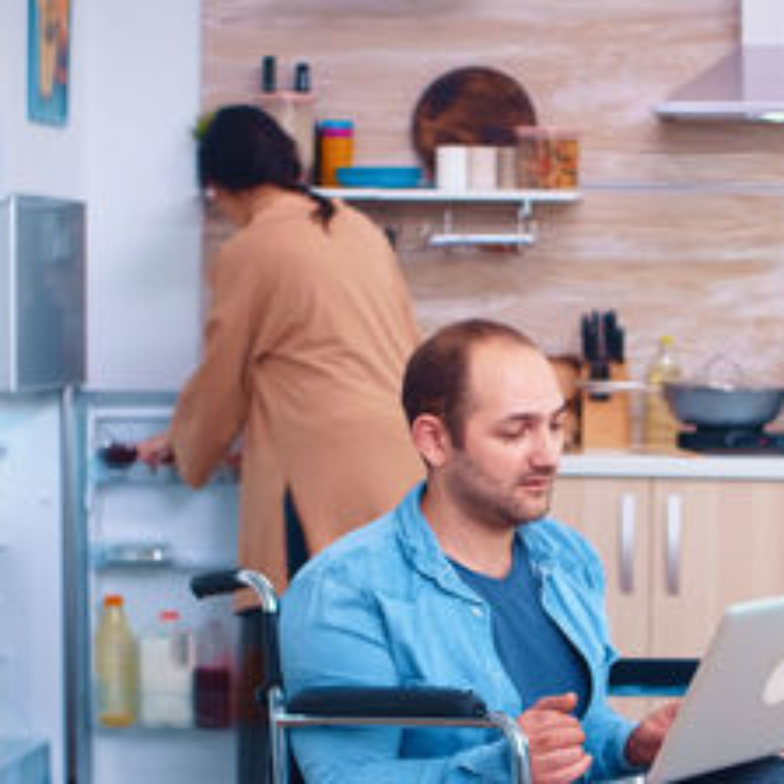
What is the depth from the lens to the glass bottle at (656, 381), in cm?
525.4
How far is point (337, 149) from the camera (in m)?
5.262
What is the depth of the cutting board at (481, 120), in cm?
531.6
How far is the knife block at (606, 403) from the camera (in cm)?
514.1
